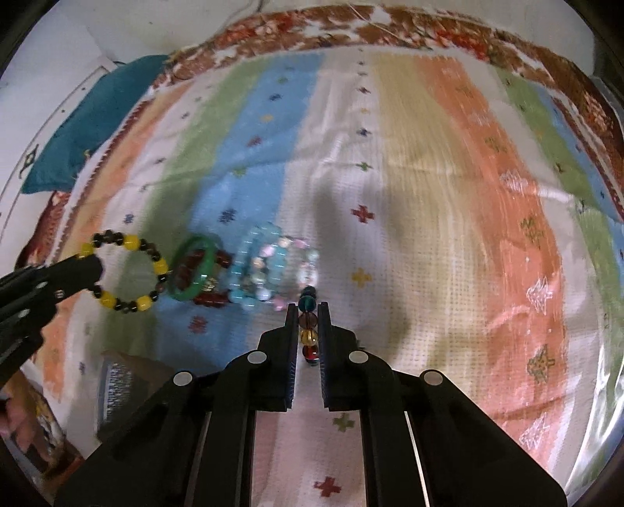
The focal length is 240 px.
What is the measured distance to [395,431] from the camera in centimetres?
4.6

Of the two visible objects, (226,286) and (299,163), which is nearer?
(226,286)

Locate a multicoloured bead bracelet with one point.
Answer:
(307, 332)

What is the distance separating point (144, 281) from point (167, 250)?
0.157 ft

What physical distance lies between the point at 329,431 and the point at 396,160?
25.7 cm

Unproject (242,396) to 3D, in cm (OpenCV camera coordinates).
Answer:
(-2.1, 4.2, 6.1)

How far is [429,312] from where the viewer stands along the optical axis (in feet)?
0.55

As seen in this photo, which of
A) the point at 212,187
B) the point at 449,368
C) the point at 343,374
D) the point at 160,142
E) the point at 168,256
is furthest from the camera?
the point at 160,142

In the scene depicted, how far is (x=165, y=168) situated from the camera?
311mm

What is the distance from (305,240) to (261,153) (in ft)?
0.46

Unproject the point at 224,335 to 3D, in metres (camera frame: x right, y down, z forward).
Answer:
(-0.076, 0.070, 0.191)

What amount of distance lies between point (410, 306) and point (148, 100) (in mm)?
871

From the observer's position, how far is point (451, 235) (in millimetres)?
186

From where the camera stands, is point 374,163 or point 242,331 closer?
point 242,331

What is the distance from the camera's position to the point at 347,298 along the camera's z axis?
0.601 feet

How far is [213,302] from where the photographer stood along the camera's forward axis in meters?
0.20

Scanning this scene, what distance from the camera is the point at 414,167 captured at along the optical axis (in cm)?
22.0

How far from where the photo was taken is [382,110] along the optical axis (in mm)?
269
